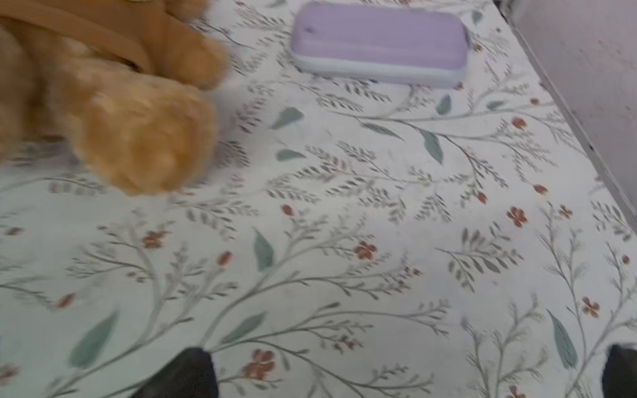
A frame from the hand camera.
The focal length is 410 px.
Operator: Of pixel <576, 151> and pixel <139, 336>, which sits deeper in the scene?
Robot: Pixel <576, 151> sits farther back.
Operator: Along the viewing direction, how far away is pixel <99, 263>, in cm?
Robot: Somewhere near 30.1 centimeters.
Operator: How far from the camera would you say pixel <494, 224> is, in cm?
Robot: I'd say 31.1 centimeters.
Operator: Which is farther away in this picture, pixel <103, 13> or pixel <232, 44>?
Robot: Pixel <232, 44>, by depth.
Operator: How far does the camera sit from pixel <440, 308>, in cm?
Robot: It's about 27.8 centimeters away.
